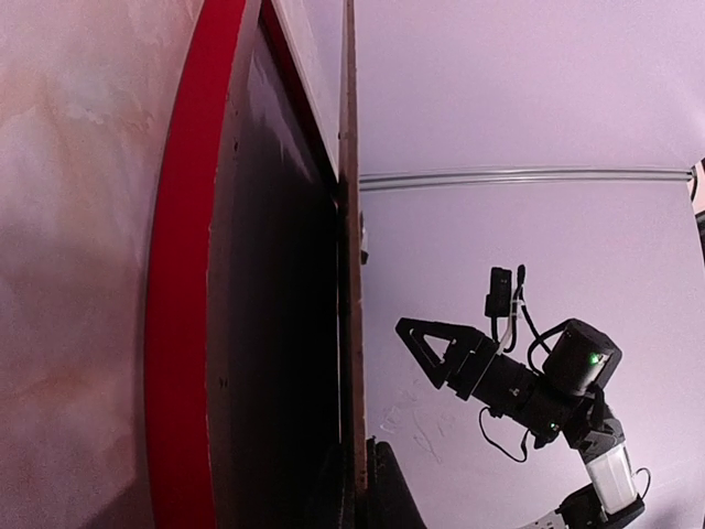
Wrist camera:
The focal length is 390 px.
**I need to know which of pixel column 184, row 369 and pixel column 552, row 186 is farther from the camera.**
pixel column 552, row 186

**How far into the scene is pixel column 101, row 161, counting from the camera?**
8.0 cm

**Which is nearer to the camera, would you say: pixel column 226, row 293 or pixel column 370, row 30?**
pixel column 226, row 293

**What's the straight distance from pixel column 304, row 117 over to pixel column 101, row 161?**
20.1 cm

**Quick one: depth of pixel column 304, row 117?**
26.3 cm

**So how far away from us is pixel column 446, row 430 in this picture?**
75.6 cm

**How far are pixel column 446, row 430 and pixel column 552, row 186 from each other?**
61.4 cm

